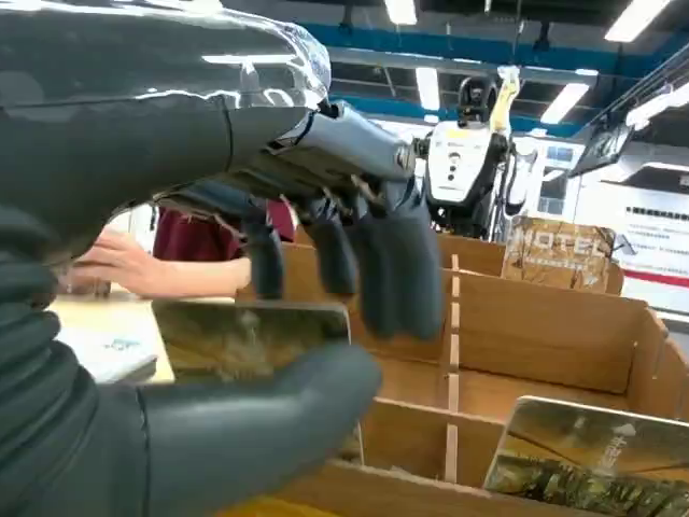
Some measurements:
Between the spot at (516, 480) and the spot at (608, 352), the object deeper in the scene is the spot at (608, 352).
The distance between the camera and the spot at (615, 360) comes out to 19.3 cm.
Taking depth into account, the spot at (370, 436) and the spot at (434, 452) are 1.9 cm apart.
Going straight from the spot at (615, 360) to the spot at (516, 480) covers 11.6 cm.
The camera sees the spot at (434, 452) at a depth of 13.0 cm.
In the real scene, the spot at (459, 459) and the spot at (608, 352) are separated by 10.7 cm, point to point.
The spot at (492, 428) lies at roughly 12.5 cm from the camera.
